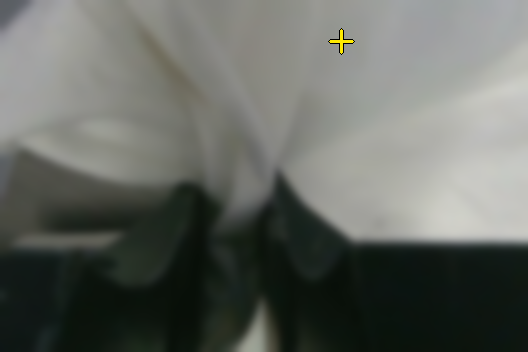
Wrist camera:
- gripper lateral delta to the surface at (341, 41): 3.3 centimeters to the right.
